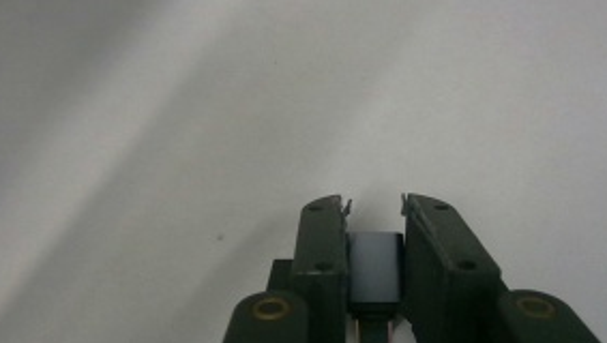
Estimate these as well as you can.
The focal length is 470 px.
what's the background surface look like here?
Plain, pale grey-white surface
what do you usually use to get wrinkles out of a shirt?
An iron
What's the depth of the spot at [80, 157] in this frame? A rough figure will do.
13 centimeters.
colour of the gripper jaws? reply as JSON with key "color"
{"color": "black"}
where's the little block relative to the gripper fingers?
Between the two fingers
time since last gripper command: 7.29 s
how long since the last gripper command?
It has been 7.29 s since the last gripper command.
